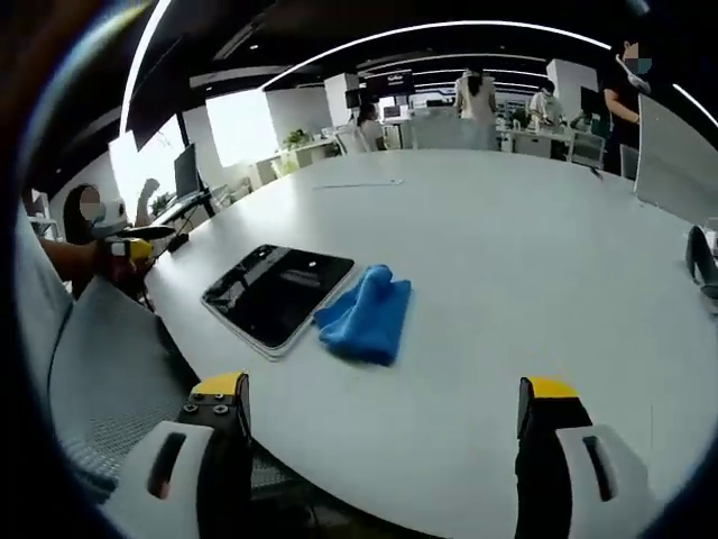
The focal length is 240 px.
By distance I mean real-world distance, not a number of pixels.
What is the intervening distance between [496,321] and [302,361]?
0.602ft

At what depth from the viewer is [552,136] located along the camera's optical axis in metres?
1.752

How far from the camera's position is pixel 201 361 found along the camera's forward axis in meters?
0.212

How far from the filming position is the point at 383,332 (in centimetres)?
19.6

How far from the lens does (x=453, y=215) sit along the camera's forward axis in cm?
37.7

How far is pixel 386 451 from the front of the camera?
5.02 inches

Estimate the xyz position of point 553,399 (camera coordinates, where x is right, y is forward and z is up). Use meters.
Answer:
(0.074, 0.064, -0.051)

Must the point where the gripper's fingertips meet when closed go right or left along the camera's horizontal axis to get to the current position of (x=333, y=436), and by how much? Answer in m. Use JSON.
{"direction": "left", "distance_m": 0.038}

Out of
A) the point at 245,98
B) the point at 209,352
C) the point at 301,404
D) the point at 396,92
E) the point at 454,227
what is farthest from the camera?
the point at 245,98

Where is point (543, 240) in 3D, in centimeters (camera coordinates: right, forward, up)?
(25.3, 27.7, 4.8)

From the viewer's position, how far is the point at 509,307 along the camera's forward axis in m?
0.204

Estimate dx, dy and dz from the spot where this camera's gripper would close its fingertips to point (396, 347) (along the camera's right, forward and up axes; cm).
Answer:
(1.1, 6.5, -0.7)

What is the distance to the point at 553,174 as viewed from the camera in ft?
1.734

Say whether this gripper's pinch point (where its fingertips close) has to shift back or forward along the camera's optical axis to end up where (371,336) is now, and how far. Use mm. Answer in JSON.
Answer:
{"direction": "forward", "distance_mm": 67}

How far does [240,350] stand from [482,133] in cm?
120.5

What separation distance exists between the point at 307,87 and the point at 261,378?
6504 millimetres

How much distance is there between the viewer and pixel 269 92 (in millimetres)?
3757

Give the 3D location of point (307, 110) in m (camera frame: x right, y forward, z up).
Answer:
(-1.536, 4.649, 3.997)

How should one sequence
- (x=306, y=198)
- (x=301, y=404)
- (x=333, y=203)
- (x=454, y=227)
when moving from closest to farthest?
(x=301, y=404) → (x=454, y=227) → (x=333, y=203) → (x=306, y=198)

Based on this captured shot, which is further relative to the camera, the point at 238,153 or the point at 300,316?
the point at 238,153

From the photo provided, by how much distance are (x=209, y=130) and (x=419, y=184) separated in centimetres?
481.4

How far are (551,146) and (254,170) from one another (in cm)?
505.3

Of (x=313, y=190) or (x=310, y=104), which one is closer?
(x=313, y=190)

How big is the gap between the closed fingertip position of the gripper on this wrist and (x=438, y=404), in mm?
59

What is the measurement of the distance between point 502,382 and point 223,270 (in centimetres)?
44.7

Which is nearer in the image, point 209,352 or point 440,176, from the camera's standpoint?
point 209,352

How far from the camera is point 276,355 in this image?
0.209 meters
